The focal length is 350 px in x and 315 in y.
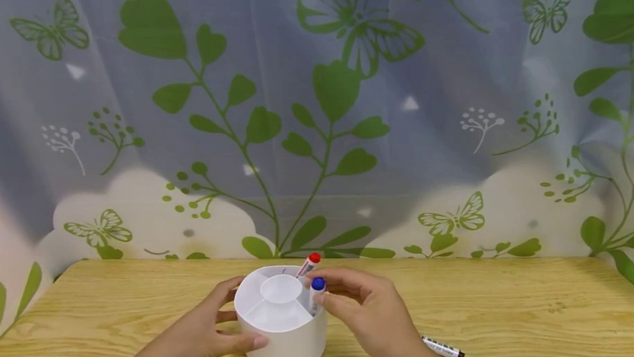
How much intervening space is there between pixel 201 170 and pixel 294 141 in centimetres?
15.4

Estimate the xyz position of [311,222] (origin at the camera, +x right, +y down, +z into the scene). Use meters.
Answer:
(-0.010, 0.083, 0.594)

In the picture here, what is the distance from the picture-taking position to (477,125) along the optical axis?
0.506 meters

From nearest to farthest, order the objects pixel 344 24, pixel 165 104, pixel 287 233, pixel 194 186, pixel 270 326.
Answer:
pixel 270 326 < pixel 344 24 < pixel 165 104 < pixel 194 186 < pixel 287 233

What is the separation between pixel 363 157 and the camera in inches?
20.11

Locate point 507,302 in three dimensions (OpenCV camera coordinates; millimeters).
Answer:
(304, 221, 543)

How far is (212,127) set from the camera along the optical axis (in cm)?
49.6

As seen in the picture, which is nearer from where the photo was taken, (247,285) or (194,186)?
(247,285)

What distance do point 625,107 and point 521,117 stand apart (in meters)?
0.159

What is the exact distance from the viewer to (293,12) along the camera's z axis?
0.412 metres

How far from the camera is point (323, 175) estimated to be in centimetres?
53.1

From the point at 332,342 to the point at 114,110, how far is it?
47.1 cm

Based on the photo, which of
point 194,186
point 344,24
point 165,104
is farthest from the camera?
point 194,186

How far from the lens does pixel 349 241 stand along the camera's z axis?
0.624 metres

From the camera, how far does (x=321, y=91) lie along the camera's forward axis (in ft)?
1.506

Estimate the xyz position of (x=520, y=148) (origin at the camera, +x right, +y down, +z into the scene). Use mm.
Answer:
(302, -49, 517)

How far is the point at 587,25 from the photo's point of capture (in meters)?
0.457

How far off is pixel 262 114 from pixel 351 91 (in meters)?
0.125

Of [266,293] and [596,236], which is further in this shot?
[596,236]

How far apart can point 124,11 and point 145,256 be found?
450 mm

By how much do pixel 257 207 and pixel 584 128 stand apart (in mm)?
527

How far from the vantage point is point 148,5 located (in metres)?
0.420

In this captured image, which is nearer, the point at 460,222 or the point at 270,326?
the point at 270,326
